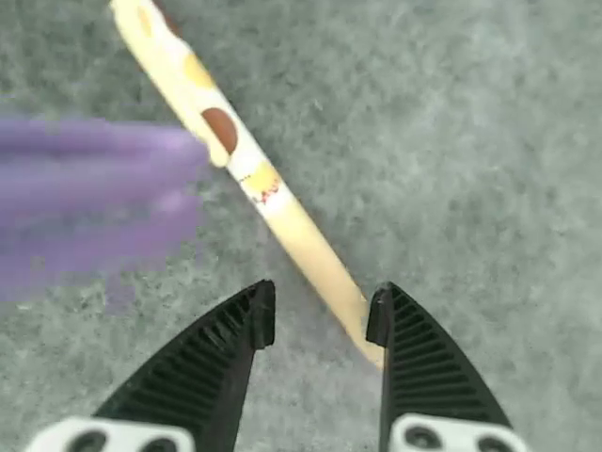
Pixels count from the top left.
- true distance the surface at (231,43) to the pen at (282,212): 4.7 centimetres
- depth at the pen at (282,212): 11.8 centimetres
- the surface at (137,68) camera range: 11.5 centimetres
- the surface at (102,23) distance from lens: 11.2 centimetres
- camera range to the surface at (543,277): 13.5 centimetres
- 3D dist the surface at (543,277) to the surface at (582,104): 5.3 centimetres
